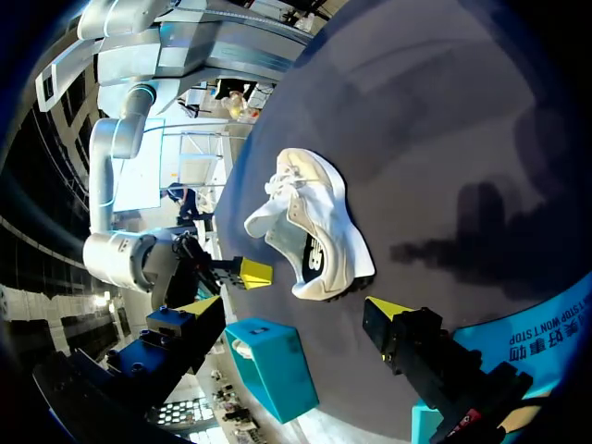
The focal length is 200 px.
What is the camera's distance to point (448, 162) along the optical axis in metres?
0.172

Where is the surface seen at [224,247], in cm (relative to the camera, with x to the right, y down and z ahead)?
(-38.3, 11.5, 102.2)

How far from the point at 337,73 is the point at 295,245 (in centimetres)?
33.7

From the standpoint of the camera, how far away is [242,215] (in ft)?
2.379

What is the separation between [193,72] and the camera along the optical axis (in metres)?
0.501

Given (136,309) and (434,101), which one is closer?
(434,101)

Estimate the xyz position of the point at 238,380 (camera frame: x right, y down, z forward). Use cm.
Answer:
(-193.9, 533.2, 500.8)

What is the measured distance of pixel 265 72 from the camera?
65.8cm

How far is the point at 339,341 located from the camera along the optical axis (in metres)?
0.350

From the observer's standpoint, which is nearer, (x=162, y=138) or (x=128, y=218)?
(x=162, y=138)

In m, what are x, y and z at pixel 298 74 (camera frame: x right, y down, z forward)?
(0.010, -0.378, 0.378)

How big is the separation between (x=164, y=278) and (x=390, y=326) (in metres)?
0.242

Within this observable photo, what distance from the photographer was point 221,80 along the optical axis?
1.878 metres

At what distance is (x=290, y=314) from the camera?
0.500 meters

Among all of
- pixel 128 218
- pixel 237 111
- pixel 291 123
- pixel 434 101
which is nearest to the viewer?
pixel 434 101

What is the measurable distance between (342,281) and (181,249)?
0.217m

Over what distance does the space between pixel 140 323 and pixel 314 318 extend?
862.7cm

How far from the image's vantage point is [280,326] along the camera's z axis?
1.730 ft

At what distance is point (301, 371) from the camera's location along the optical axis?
1.447 ft

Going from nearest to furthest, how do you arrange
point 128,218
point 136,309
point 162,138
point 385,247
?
1. point 385,247
2. point 162,138
3. point 128,218
4. point 136,309

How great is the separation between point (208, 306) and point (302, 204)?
0.203 meters

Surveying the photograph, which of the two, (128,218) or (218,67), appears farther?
(128,218)

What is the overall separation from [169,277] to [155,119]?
2404mm
